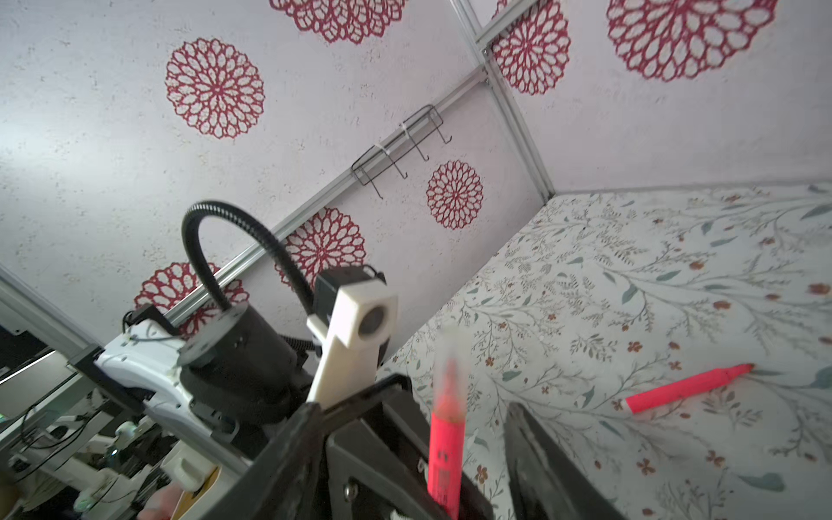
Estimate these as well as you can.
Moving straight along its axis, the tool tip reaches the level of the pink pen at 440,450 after 1.4 centimeters.
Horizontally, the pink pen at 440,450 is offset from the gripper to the right.
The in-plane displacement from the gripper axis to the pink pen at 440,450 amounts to 1.3 centimeters to the right and 3.9 centimeters down.
